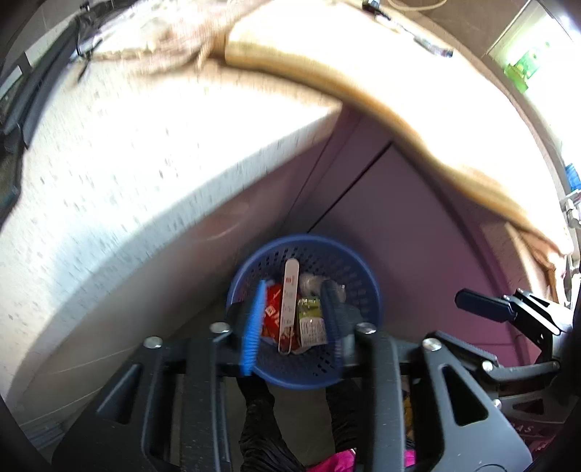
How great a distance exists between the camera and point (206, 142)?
0.09 meters

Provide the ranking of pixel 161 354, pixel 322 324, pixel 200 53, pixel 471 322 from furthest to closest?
pixel 322 324 → pixel 471 322 → pixel 200 53 → pixel 161 354

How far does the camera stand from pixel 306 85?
0.12 m

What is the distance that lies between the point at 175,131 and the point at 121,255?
6.2 cm

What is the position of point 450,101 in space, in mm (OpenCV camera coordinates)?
(144, -116, 140)

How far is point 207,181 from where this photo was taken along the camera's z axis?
0.09m

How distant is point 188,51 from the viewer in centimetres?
9.8

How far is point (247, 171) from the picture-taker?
0.350 ft

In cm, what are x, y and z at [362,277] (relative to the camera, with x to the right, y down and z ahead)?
(12.4, 8.4, 37.1)

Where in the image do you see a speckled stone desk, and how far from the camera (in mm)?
(145, 174), 80 mm

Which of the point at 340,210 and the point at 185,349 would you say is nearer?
the point at 185,349

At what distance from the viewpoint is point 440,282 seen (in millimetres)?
275

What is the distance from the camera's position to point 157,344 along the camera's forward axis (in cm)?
6.7

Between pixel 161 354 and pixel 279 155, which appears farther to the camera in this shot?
pixel 279 155

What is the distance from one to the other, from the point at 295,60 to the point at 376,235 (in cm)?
29.8

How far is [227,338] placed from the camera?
76 mm

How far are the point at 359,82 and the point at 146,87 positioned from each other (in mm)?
128

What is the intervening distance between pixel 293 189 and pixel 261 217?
5.6 cm
